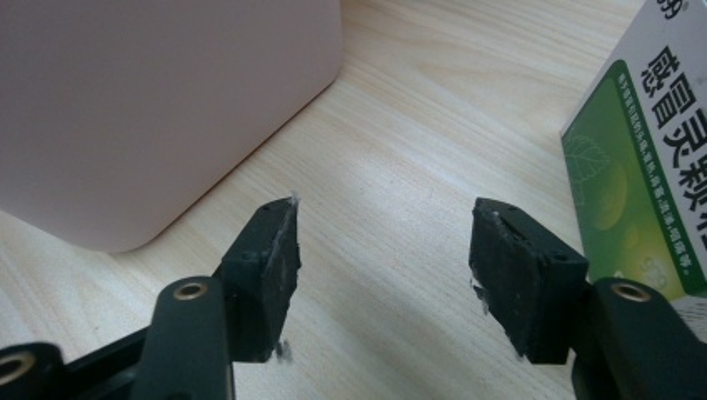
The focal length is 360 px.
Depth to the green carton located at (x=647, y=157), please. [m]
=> 0.103 m
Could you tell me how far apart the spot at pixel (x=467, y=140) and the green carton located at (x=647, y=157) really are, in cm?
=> 7.0 cm
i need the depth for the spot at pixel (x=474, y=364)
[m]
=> 0.119 m
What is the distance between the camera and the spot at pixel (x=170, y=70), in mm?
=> 112 mm
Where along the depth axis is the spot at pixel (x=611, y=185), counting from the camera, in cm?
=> 11.9 cm
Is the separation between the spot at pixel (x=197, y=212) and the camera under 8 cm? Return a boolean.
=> False
